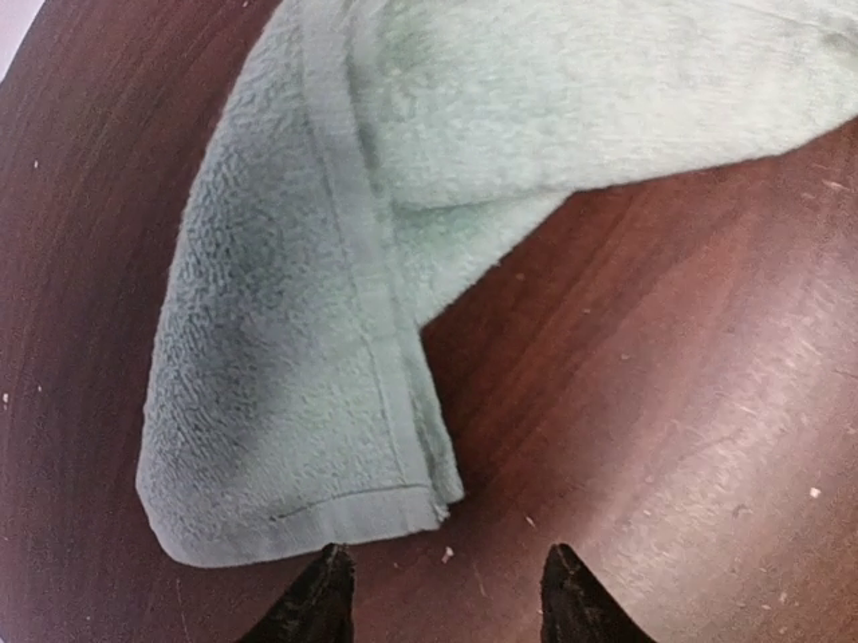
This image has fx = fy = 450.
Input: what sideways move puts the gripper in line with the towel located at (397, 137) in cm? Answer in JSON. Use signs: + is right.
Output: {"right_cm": -1.0}
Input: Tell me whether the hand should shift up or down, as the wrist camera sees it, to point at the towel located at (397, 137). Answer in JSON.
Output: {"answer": "up"}
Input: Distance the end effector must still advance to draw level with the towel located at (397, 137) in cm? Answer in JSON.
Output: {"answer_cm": 2.6}
